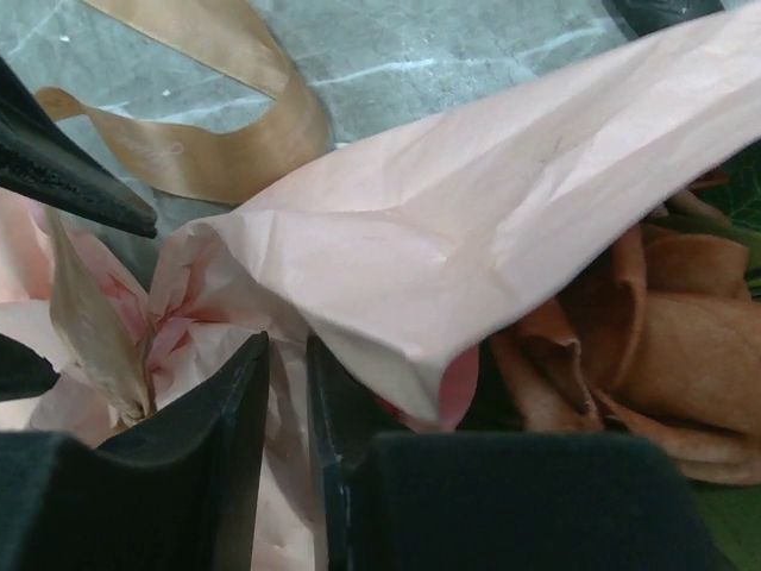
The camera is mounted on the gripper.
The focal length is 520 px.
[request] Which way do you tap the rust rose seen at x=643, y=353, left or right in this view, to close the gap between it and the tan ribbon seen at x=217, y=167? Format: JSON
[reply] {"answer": "left"}
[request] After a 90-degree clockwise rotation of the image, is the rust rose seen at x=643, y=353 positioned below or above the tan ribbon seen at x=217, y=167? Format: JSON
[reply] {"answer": "below"}
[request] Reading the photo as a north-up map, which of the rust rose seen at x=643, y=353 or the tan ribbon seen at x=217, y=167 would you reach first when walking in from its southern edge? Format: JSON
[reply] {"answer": "the rust rose"}
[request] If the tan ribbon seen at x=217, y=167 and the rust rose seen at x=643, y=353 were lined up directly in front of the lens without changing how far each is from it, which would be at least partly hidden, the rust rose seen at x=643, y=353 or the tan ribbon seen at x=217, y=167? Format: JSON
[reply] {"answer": "the tan ribbon"}
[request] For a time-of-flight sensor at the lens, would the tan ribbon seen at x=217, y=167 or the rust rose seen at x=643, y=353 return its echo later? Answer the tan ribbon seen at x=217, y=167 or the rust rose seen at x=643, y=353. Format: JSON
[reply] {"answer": "the tan ribbon"}
